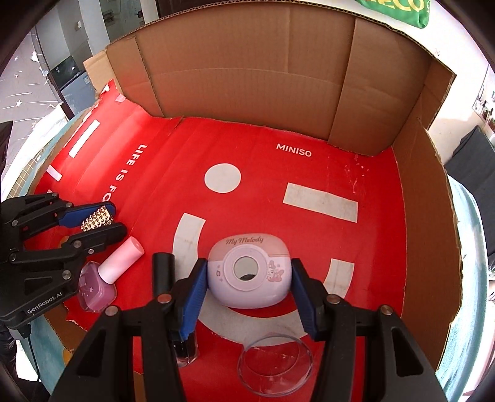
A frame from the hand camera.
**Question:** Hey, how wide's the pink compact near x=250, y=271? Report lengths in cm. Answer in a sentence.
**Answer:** The pink compact near x=250, y=271 measures 4.7 cm across.

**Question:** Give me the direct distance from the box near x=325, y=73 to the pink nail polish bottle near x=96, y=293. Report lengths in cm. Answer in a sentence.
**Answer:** In the real scene, the box near x=325, y=73 and the pink nail polish bottle near x=96, y=293 are separated by 24.8 cm, point to point.

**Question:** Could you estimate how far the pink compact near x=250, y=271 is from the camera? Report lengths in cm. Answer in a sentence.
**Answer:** The pink compact near x=250, y=271 appears at a camera distance of 9.8 cm.

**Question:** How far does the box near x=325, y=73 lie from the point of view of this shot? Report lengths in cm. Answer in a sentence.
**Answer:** The box near x=325, y=73 lies at roughly 11.3 cm from the camera.

